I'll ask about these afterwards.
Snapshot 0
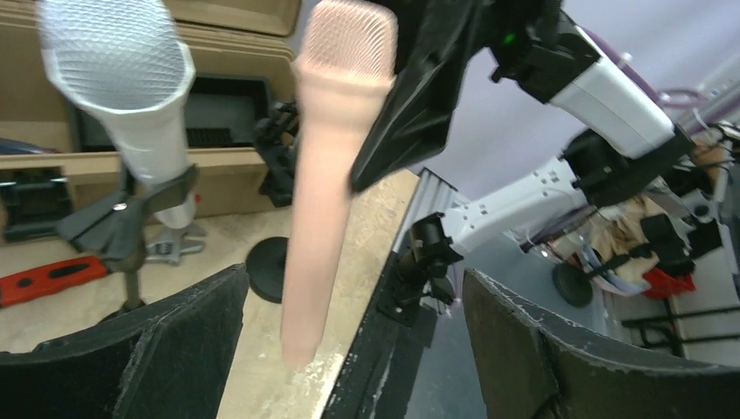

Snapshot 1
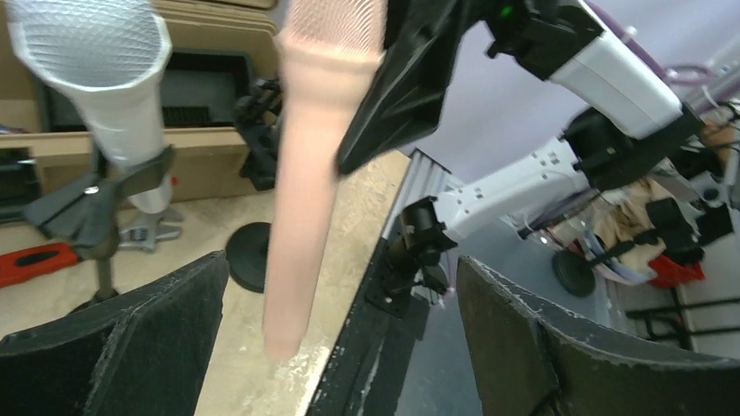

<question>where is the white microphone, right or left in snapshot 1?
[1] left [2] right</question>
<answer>[1]</answer>
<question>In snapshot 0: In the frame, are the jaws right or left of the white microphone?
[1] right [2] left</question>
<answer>[1]</answer>
